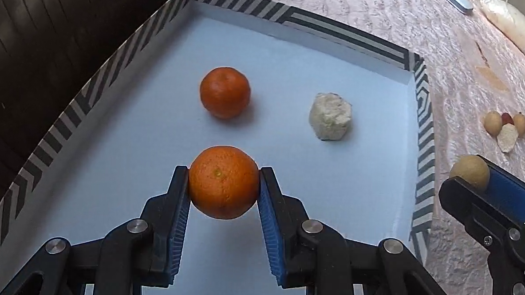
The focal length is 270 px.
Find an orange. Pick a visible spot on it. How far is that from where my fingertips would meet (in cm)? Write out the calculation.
Where the fingertips would meet: at (221, 182), depth ≈ 13.1 cm
Orange: at (224, 178), depth ≈ 10.3 cm
Forward = object depth - fingertip depth = 10.3 - 13.1 = -2.8 cm
Right of the fingertips ≈ 0.1 cm
Down from the fingertips ≈ -0.9 cm
Straight-line distance = √(forward² + right² + down²) = √((-2.8)² + 0.1² + (-0.9)²) = 2.9 cm
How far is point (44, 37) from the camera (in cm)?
24.7
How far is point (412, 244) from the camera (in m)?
0.11
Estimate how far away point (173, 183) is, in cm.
10.3
